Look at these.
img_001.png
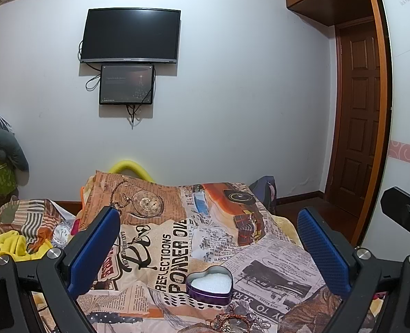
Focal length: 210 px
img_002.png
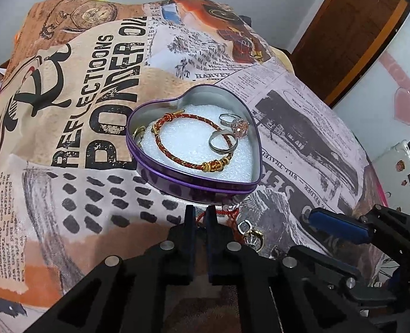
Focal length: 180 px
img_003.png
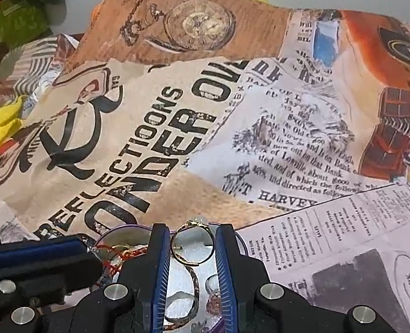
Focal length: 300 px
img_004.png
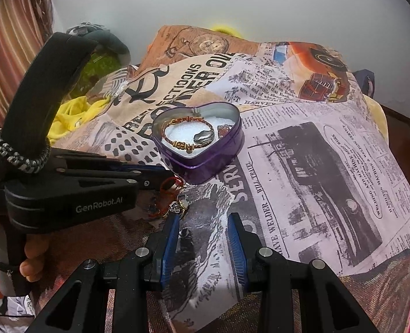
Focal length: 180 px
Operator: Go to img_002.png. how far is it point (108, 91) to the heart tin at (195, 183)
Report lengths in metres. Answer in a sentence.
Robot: The real-world distance between point (108, 91) and the heart tin at (195, 183) is approximately 0.12 m.
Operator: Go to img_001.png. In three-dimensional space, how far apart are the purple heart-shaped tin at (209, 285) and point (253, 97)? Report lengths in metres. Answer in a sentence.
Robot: From the purple heart-shaped tin at (209, 285) to point (253, 97) it is 1.60 m.
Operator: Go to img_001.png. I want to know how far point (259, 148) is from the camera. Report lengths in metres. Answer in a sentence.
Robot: The camera is separated from point (259, 148) by 1.84 m.
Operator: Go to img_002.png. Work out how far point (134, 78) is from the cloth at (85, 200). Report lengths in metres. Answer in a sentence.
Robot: The distance separating point (134, 78) and the cloth at (85, 200) is roughly 0.12 m.
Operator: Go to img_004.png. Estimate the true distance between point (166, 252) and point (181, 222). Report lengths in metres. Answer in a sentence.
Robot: Going straight from point (166, 252) to point (181, 222) covers 0.07 m.
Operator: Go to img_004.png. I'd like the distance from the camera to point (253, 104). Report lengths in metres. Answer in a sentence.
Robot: Relative to the camera, point (253, 104) sits at a depth of 0.25 m.
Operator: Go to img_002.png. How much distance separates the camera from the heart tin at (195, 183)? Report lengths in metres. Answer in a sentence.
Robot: The camera is separated from the heart tin at (195, 183) by 0.11 m.
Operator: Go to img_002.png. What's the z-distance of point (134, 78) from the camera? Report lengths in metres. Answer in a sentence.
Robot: Along the camera's viewing axis, point (134, 78) is 0.15 m out.
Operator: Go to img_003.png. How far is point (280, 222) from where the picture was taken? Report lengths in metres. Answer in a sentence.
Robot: The distance between the lens and point (280, 222) is 0.22 m.
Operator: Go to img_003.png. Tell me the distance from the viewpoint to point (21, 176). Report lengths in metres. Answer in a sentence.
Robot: The range from the camera to point (21, 176) is 0.25 m.
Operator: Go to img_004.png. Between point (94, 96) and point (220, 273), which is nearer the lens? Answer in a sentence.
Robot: Between point (220, 273) and point (94, 96), the one that comes first in depth is point (220, 273).
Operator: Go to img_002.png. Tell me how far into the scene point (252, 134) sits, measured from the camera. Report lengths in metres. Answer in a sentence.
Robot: From the lens, point (252, 134) is about 0.13 m away.
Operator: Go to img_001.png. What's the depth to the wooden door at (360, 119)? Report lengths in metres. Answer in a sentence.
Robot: By my estimate, the wooden door at (360, 119) is 1.62 m from the camera.
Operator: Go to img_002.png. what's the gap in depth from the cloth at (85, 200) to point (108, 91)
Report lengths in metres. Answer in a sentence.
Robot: The range offset of point (108, 91) beyond the cloth at (85, 200) is 0.05 m.
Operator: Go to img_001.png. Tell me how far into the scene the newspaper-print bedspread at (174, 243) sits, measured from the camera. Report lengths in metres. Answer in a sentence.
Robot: Relative to the camera, the newspaper-print bedspread at (174, 243) sits at a depth of 0.54 m.
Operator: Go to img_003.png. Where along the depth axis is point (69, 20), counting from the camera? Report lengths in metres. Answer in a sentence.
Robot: Point (69, 20) sits 1.45 m from the camera.
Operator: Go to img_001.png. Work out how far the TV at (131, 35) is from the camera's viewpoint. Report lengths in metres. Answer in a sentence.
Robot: The distance from the camera to the TV at (131, 35) is 1.23 m.
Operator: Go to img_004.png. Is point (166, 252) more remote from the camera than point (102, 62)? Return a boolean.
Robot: false
